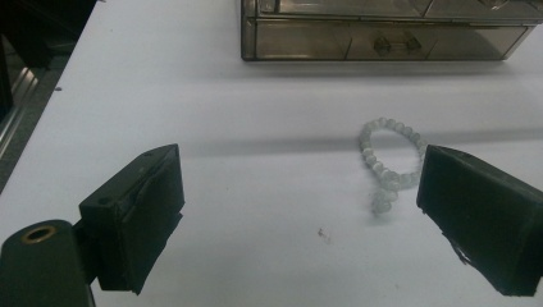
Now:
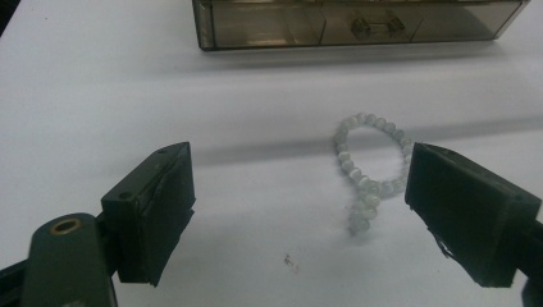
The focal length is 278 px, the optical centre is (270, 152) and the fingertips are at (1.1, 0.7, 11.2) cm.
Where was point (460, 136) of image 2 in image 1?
[470, 141]
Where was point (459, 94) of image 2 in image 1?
[470, 105]
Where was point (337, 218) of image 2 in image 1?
[362, 202]
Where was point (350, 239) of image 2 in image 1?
[374, 220]
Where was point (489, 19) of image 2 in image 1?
[498, 42]
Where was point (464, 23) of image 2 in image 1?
[475, 44]
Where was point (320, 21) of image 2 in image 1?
[347, 38]
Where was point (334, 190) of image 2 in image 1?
[359, 180]
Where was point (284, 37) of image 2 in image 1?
[314, 52]
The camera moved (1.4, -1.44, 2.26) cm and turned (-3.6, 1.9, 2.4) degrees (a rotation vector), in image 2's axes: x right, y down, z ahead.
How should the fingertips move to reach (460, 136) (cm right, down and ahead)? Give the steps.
In image 1: (470, 141)
Lens distortion: small
Corrected for the turn = (470, 141) rotated by (3.6, -1.9, -2.4) degrees = (456, 116)
Shift in y = 116 − 136 = -20 px
Pixels from centre = 116 − 152 = -36 px
Depth = (focal length × move down − pixels from centre × move ahead) ÷ shift = (278 × (-1.44) − (-36) × 2.26) ÷ (-20) = (-400.32 − (-81.36)) ÷ (-20) = -318.96 ÷ (-20) = 15.9 cm
Right of the camera ≈ 11.0 cm
Down from the camera ≈ -1.0 cm
Offset = (right, down, depth) − fingertips = (11.0, -1.0, 15.9) − (1.1, 0.7, 11.2) = (9.9, -1.7, 4.7) cm
Between the fingers? no
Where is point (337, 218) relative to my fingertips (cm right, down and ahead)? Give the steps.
In image 1: (362, 202)
Lens distortion: small
Corrected for the turn = (362, 202) rotated by (3.6, -1.9, -2.4) degrees = (353, 180)
Shift in y = 180 − 218 = -38 px
Pixels from centre = 180 − 152 = 28 px
Depth = (focal length × move down − pixels from centre × move ahead) ÷ shift = (278 × (-1.44) − 28 × 2.26) ÷ (-38) = (-400.32 − 63.28) ÷ (-38) = -463.6 ÷ (-38) = 12.2 cm
Right of the camera = (x − centre x) × depth ÷ focal length = (337 − 270) × 12.2 ÷ 278 = 2.9 cm
Down from the camera = (y − centre y) × depth ÷ focal length = (218 − 152) × 12.2 ÷ 278 = 2.9 cm
Offset = (right, down, depth) − fingertips = (2.9, 2.9, 12.2) − (1.1, 0.7, 11.2) = (1.8, 2.2, 1.0) cm
Between the fingers? no
